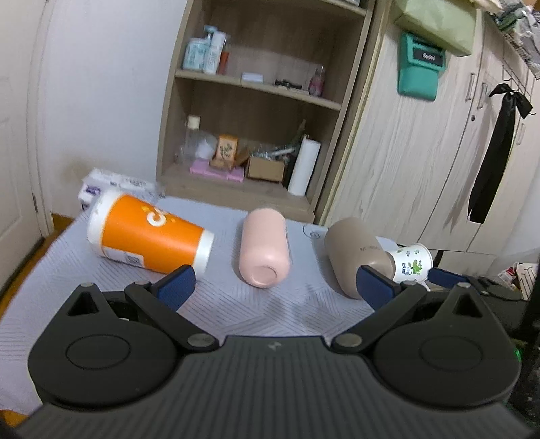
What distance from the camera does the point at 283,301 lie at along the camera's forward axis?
283mm

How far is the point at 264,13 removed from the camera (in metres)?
0.702

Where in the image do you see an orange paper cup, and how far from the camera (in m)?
(149, 236), 0.234 m

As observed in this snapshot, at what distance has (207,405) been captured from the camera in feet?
0.122

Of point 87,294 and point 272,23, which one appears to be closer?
point 87,294

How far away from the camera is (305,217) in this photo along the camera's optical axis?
747 millimetres

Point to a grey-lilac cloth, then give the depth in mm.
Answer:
(270, 314), 260 mm

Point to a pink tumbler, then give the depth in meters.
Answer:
(265, 250), 0.274 meters

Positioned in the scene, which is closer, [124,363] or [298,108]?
[124,363]

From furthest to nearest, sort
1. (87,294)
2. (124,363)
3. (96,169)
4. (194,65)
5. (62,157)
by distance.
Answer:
(62,157), (96,169), (194,65), (87,294), (124,363)

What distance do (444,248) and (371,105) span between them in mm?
662

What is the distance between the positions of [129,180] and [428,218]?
3.573 feet

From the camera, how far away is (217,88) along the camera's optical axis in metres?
0.818

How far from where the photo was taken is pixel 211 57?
22.93 inches

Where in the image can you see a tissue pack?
(116, 183)

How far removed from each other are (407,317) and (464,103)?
0.824 metres

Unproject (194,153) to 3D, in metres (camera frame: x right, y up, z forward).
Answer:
(-0.269, 0.185, 0.821)

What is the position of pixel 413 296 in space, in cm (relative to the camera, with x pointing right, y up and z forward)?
(5.1, -3.2, 7.8)

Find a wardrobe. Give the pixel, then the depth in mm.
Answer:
(422, 152), 637 mm

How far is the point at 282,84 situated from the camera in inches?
29.09

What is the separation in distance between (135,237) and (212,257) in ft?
0.378

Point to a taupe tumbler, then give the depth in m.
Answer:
(358, 257), 0.294 m

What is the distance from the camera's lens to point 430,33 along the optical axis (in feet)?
1.337
